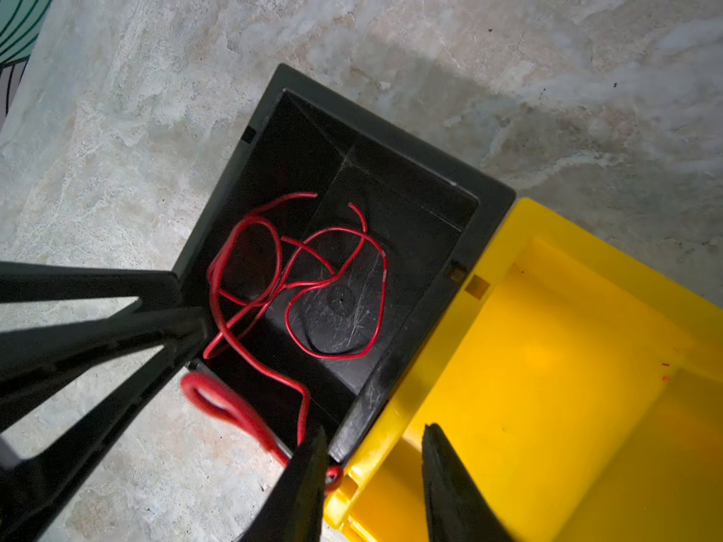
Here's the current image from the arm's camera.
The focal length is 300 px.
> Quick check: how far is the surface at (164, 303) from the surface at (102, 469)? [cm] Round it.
Just about 24 centimeters.
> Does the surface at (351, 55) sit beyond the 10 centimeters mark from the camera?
Yes
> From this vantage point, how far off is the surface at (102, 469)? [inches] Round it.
It's about 11 inches away.
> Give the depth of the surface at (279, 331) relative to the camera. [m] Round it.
0.22 meters or so.
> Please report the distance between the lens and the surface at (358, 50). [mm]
Maybe 216 millimeters.
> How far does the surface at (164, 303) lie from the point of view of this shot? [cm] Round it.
Maybe 14 centimeters.
